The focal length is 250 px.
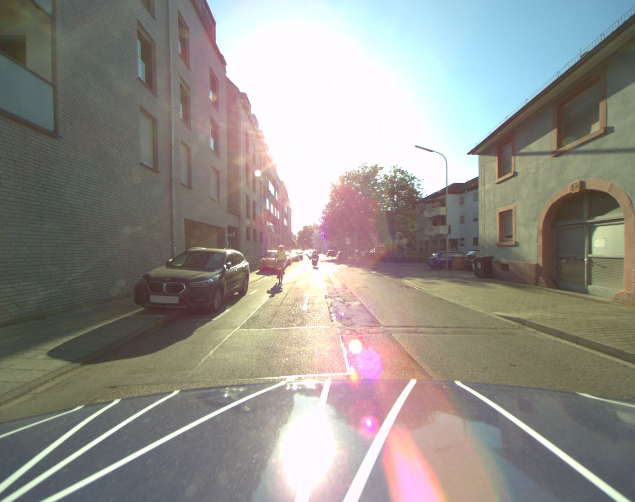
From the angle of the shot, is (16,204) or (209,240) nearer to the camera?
(16,204)

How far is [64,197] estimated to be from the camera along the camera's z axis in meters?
6.34

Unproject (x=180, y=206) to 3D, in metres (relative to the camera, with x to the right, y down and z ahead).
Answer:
(-6.12, -1.98, 11.68)

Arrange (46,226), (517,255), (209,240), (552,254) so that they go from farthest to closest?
(209,240)
(517,255)
(552,254)
(46,226)

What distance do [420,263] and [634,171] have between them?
790 inches

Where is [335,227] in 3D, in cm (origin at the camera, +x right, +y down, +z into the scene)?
(354, -455, 4839)

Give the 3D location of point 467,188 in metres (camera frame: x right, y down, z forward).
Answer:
(20.76, -8.59, 33.97)

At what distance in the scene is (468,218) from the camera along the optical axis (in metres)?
34.6

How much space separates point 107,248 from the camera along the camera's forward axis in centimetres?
753

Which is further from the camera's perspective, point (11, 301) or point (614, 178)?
point (614, 178)

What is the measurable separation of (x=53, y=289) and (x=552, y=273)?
1473 centimetres

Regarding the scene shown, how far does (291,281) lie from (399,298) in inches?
270

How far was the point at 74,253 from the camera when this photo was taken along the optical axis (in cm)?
654

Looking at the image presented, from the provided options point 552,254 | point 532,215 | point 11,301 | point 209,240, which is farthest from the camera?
point 209,240

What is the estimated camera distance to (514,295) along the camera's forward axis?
819 centimetres

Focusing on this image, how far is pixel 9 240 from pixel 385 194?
4847cm

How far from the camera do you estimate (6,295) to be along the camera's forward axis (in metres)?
5.13

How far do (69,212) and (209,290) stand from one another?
399 centimetres

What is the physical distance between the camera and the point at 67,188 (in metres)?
6.43

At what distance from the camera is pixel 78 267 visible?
21.8 feet

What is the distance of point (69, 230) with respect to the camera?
6.43 m

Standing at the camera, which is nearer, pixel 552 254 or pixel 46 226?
pixel 46 226

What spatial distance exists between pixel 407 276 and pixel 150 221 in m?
13.3
